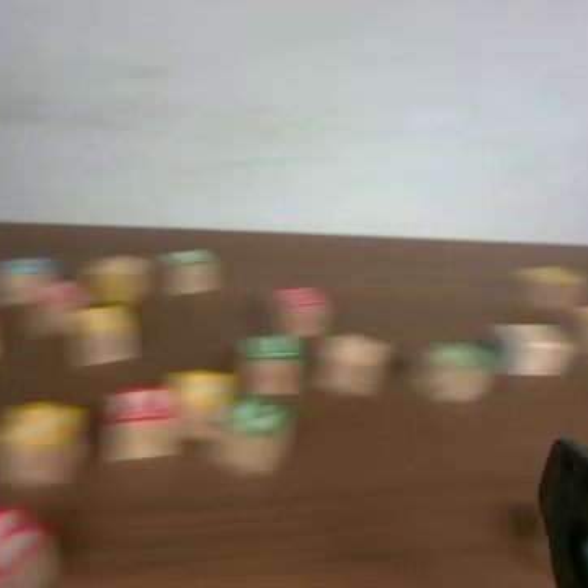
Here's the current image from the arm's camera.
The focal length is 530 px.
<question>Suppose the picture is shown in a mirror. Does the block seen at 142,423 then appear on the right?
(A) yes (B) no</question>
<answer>(A) yes</answer>
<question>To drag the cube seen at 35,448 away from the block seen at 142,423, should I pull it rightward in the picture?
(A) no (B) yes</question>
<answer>(A) no</answer>
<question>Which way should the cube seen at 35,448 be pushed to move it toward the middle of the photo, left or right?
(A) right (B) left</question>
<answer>(A) right</answer>
